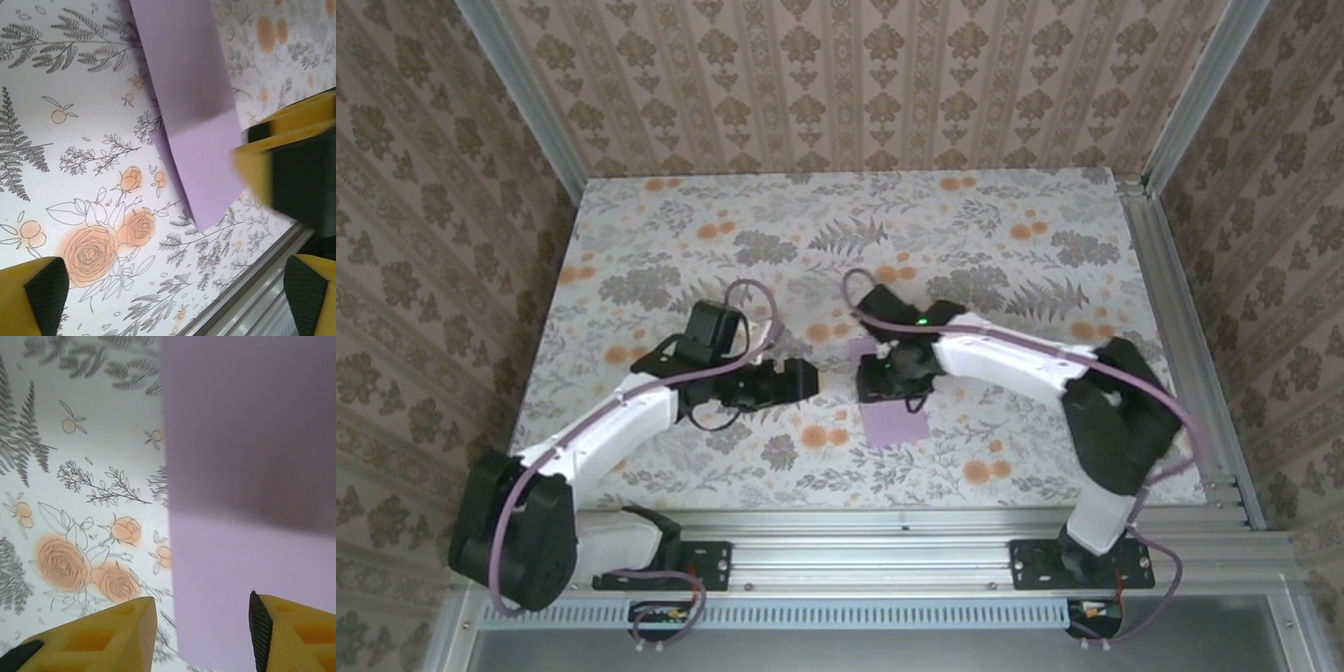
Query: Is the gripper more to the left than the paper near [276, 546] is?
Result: yes
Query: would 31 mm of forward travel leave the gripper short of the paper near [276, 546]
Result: yes
